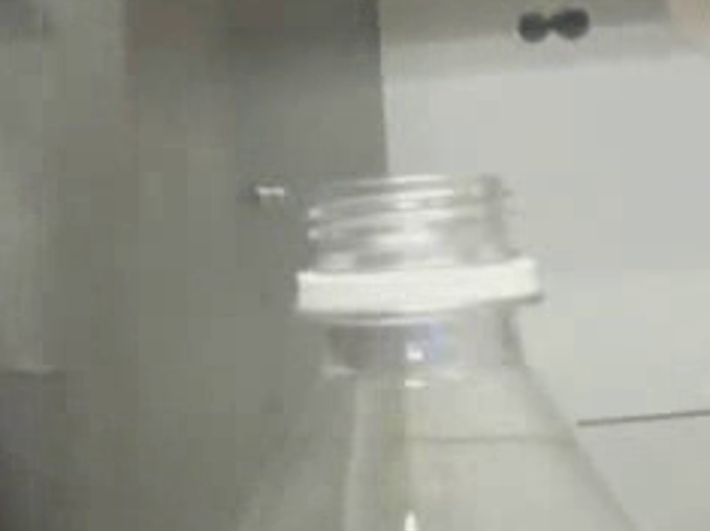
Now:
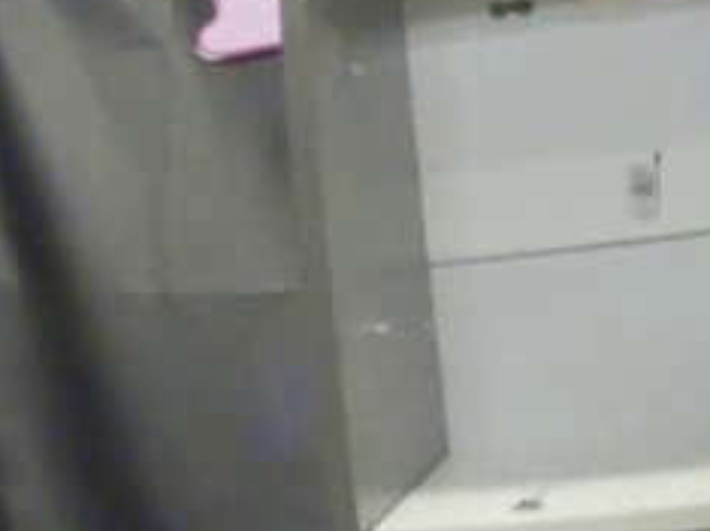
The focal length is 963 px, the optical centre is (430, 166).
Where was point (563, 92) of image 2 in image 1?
[626, 156]
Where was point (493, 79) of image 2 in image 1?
[523, 134]
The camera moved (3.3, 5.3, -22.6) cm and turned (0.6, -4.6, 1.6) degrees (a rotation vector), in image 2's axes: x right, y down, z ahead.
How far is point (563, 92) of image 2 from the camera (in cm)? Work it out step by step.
Same point in image 1: (626, 156)
Lens distortion: too large to triangulate
Depth by eye ≈ 64.6 cm
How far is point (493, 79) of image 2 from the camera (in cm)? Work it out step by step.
Same point in image 1: (523, 134)
Lens distortion: too large to triangulate
Depth by eye ≈ 65.3 cm
